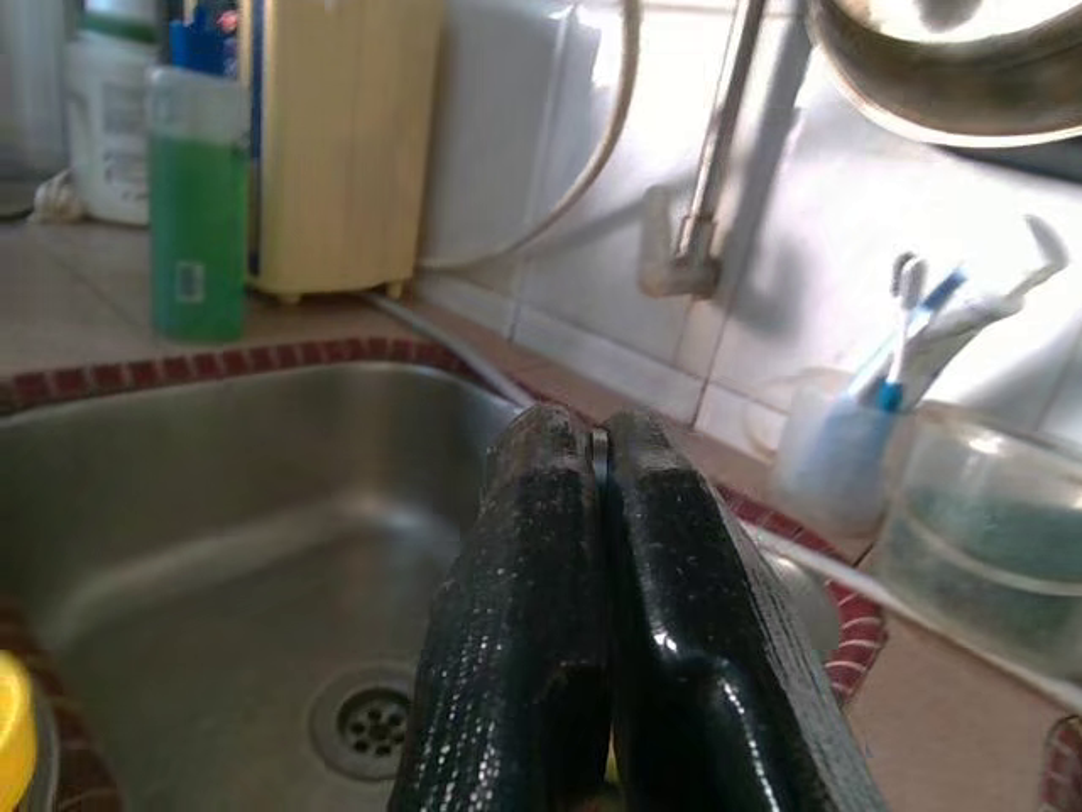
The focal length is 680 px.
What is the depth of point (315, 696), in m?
0.420
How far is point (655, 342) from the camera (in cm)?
51.8
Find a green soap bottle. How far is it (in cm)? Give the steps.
Location: (200, 119)
Endpoints: (199, 73), (199, 340)
Apparent span = 340 - 73 = 267 px
Actual span ~ 17.0 cm
Depth = focal length * actual span / apparent span = 680 * 17.0 / 267 = 43.3 cm
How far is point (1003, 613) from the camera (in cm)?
29.5
